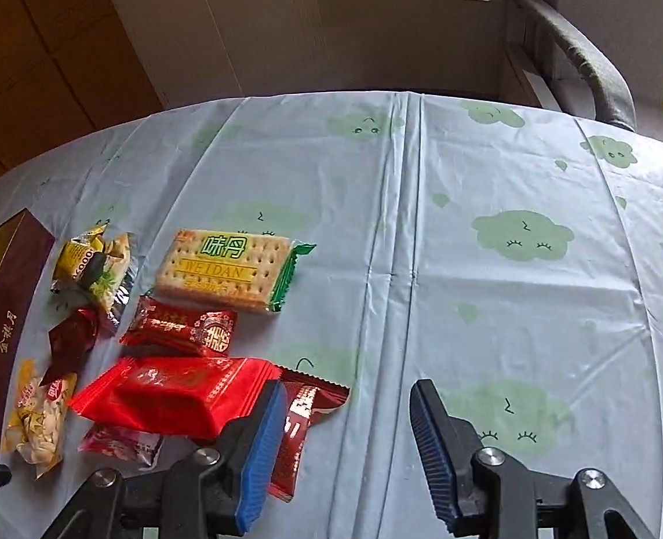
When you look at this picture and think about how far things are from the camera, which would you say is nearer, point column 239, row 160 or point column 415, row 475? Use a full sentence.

From the camera's viewpoint, the closer of point column 239, row 160 and point column 415, row 475 is point column 415, row 475.

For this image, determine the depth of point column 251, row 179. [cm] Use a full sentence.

Looking through the camera, point column 251, row 179 is about 28.2 cm away.

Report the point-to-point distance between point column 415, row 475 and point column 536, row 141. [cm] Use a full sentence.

Point column 415, row 475 and point column 536, row 141 are 27.8 cm apart.

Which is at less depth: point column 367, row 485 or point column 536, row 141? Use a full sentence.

Between point column 367, row 485 and point column 536, row 141, the one more in the foreground is point column 367, row 485.

